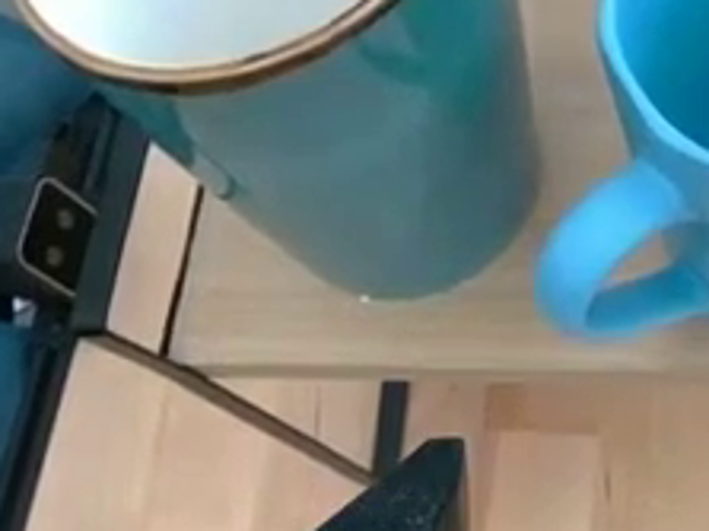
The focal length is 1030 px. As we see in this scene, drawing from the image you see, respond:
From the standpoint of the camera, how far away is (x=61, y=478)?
0.465 m

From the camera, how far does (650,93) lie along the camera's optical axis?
0.728ft

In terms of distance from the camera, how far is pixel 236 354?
0.302 meters

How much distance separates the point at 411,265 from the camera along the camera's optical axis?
10.68 inches

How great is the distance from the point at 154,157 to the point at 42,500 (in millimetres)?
200

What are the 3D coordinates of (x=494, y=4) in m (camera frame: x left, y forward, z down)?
(-0.030, 0.222, -0.056)

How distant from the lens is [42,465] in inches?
18.54

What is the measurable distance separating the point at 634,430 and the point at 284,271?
0.551 ft

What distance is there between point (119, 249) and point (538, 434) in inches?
7.24

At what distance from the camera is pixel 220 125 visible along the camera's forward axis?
0.206 meters

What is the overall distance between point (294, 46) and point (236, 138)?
26 mm

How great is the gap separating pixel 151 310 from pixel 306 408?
14.9 cm

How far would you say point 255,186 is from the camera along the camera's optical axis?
230 millimetres

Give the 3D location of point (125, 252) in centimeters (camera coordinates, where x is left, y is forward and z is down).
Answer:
(6.3, 31.1, -0.3)

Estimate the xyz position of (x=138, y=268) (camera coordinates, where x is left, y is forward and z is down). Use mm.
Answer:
(60, 310, 1)

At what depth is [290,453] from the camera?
0.438 metres

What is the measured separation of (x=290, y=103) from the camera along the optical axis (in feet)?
0.657

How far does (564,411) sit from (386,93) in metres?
0.233
